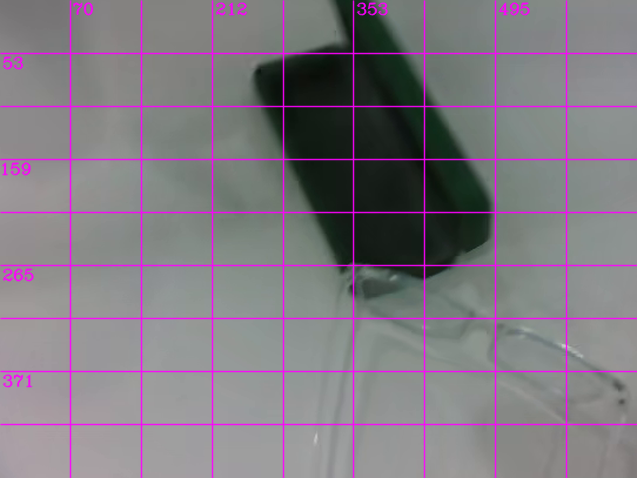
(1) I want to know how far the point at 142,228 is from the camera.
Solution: 40.3 cm
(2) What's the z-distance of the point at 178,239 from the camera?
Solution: 40.2 cm
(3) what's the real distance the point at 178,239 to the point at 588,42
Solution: 32.4 cm
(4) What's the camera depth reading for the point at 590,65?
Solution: 49.9 cm
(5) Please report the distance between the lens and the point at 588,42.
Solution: 50.8 cm
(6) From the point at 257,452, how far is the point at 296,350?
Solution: 5.6 cm
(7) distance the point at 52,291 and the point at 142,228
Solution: 5.7 cm
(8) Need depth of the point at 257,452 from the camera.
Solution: 35.6 cm
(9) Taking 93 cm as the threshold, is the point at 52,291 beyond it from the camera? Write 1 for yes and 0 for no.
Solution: 0
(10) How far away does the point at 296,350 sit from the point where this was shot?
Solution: 38.1 cm
